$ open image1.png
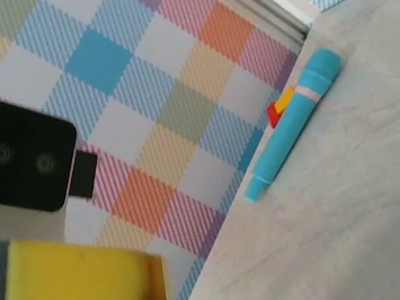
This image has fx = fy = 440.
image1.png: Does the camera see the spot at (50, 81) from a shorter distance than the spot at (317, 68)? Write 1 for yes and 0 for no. 0
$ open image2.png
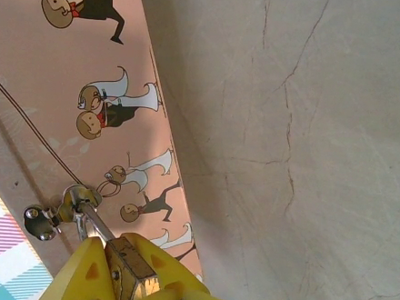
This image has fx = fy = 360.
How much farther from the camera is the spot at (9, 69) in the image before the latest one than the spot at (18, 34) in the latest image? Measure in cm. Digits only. 56
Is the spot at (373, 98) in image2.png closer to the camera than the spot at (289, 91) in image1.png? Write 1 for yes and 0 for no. 1
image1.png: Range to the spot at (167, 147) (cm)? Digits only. 78
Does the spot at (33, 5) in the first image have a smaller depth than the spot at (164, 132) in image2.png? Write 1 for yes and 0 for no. 0
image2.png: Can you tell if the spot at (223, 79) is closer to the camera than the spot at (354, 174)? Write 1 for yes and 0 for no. 0
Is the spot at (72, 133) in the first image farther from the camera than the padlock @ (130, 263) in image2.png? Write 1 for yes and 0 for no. 1
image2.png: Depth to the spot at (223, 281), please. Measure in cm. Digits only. 29
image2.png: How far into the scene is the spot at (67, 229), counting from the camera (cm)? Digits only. 17
